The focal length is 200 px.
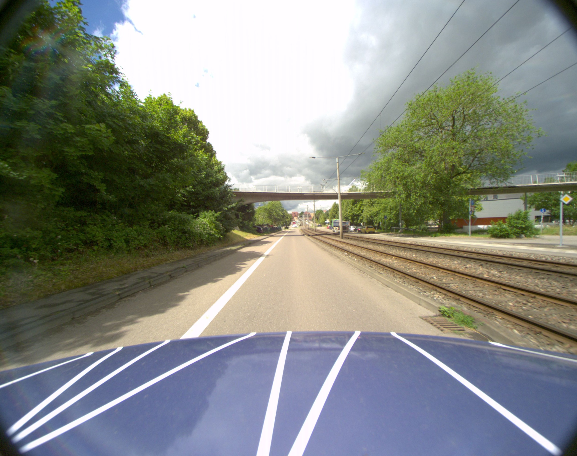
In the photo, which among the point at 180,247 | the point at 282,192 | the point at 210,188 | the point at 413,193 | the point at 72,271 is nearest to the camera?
the point at 72,271

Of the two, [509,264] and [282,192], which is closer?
[509,264]

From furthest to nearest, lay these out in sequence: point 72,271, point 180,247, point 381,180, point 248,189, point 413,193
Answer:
1. point 248,189
2. point 381,180
3. point 413,193
4. point 180,247
5. point 72,271

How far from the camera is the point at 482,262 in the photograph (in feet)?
27.8

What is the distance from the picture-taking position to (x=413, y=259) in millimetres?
9858

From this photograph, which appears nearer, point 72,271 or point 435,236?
point 72,271

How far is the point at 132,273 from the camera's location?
7.21m

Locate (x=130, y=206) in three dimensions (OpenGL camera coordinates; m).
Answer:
(-7.23, 1.09, -9.20)

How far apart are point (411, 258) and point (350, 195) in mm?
25425

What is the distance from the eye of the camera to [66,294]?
506cm

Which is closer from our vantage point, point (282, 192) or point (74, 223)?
point (74, 223)

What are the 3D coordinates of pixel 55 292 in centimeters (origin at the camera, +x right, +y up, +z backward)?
(-572, -151, -494)

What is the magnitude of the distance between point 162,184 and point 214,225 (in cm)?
721

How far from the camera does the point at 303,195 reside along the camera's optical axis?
35248 mm

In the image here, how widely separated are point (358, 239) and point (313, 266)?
55.5 ft

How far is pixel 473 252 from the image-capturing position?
10259 mm

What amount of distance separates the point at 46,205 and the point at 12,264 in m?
1.55

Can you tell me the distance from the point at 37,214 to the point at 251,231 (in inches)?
1343

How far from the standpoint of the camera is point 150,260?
888 cm

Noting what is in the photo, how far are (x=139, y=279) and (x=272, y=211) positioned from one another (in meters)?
45.7

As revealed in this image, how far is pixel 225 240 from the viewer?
19.3m

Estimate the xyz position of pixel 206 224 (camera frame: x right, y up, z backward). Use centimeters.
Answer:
(-588, 42, -1441)

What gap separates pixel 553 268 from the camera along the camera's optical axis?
6631 millimetres
